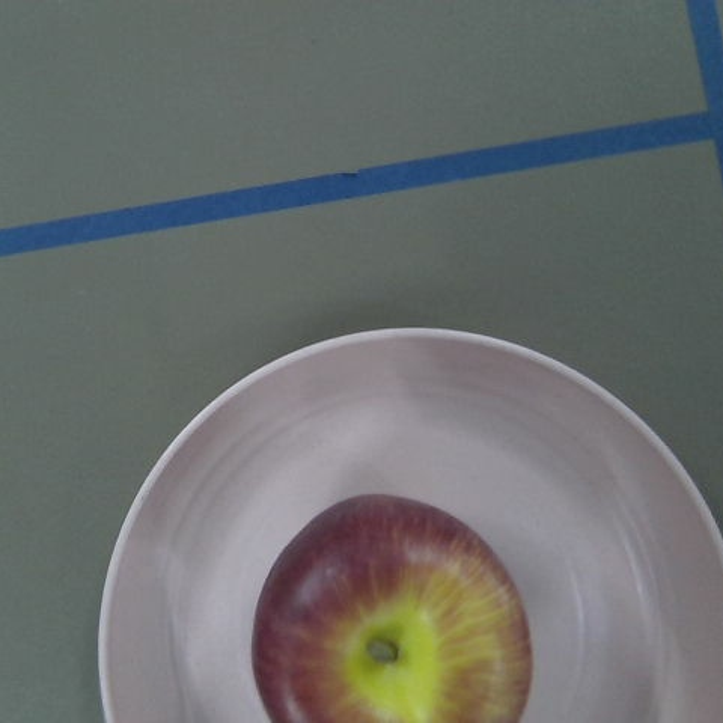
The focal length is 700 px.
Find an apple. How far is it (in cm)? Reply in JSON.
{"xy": [389, 616], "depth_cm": 17.4}
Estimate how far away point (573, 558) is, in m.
0.230
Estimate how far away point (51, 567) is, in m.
0.251
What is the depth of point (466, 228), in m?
0.246
